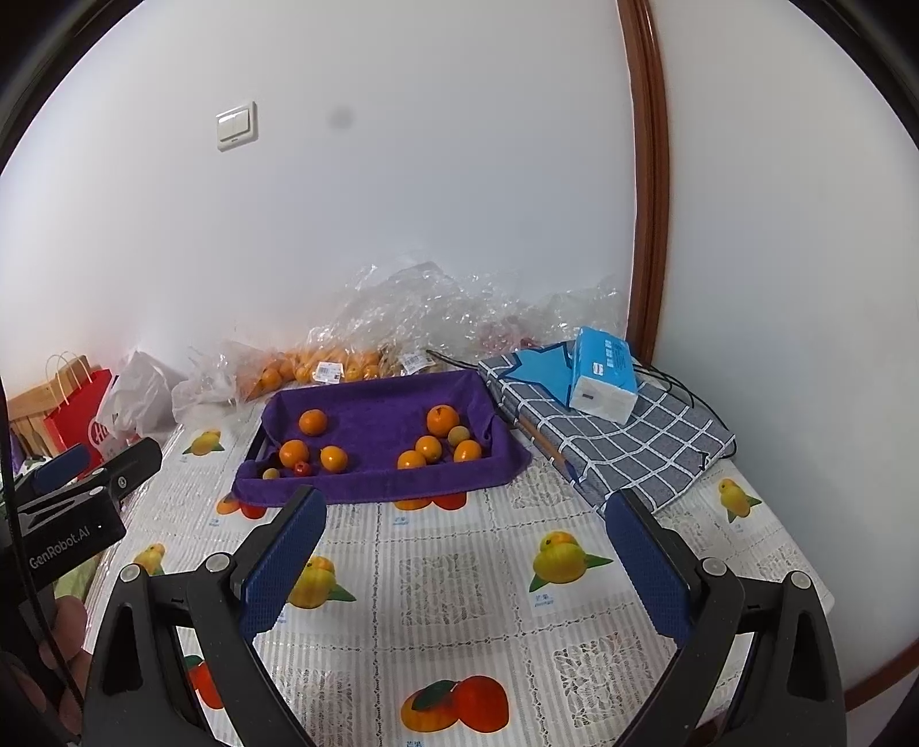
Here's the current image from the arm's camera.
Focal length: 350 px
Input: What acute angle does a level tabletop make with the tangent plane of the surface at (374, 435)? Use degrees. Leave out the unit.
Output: 2
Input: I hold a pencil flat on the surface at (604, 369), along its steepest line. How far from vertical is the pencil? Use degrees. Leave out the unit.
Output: 77
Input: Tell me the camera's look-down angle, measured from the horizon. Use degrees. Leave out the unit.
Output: 29
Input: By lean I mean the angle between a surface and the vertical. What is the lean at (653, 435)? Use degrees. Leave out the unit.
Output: 78
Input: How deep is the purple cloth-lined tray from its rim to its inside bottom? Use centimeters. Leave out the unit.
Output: 3.1
